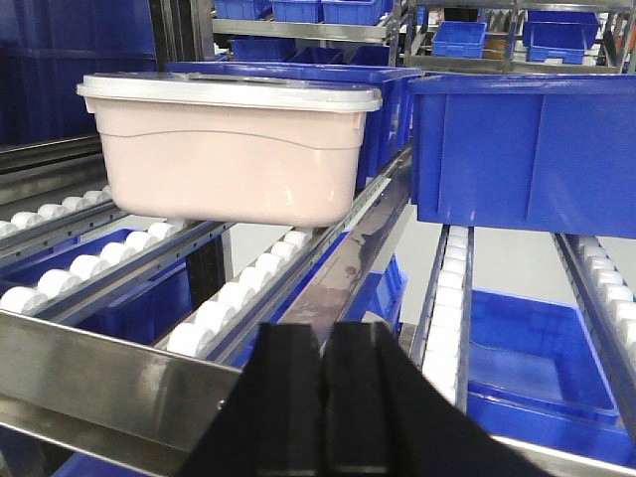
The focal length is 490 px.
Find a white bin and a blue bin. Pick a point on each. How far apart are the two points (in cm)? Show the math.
White bin: pixel (226, 150), depth ~ 51.0 cm
Blue bin: pixel (526, 150), depth ~ 55.1 cm
Offset in the image plane ~ 32.6 cm
Depth offset = 55.1 - 51.0 = 4.1 cm
Straight-line distance = sqrt(offset in the image plane**2 + depth offset**2) = sqrt(32.6**2 + 4.1**2) = 32.9 cm
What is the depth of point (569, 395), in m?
0.97
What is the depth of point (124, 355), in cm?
29.3
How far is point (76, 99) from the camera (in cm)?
86.1
